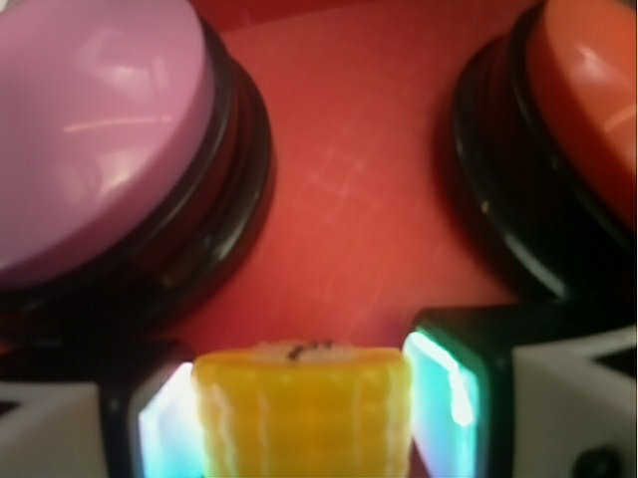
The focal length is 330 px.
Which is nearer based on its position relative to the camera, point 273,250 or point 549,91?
point 549,91

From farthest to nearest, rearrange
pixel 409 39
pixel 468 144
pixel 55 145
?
pixel 409 39 → pixel 468 144 → pixel 55 145

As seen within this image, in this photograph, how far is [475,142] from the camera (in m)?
0.068

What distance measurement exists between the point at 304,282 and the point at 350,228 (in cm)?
1.6

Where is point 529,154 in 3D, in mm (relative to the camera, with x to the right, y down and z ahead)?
(40, -16, 55)

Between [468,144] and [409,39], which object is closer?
[468,144]

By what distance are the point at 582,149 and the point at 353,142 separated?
0.048 m

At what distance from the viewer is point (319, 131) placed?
8.4cm

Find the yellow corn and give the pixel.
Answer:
[301,409]

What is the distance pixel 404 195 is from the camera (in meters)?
0.078

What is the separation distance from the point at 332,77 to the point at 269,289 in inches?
2.40

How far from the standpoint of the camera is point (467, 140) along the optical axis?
6.9cm

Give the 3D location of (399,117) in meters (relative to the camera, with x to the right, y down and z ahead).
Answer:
(0.025, -0.033, 0.085)

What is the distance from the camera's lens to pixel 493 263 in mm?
71

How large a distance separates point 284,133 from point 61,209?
0.182 feet

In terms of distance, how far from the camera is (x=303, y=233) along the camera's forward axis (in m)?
0.076

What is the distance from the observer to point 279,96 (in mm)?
88

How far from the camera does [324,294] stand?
7.1cm
